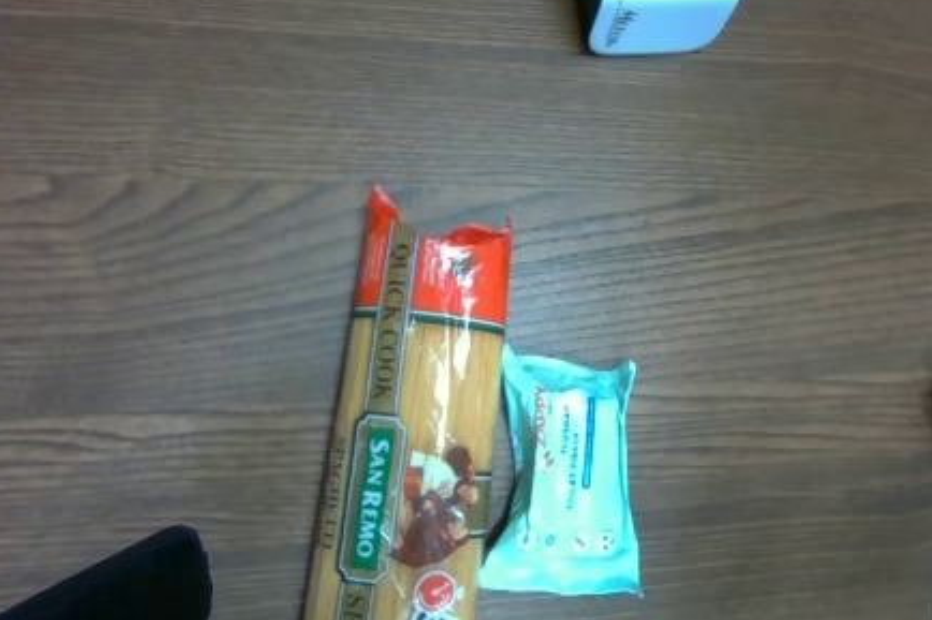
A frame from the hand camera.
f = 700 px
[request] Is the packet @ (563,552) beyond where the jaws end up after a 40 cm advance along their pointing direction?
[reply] no
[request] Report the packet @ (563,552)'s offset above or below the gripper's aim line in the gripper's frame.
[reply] down by 19.3 cm
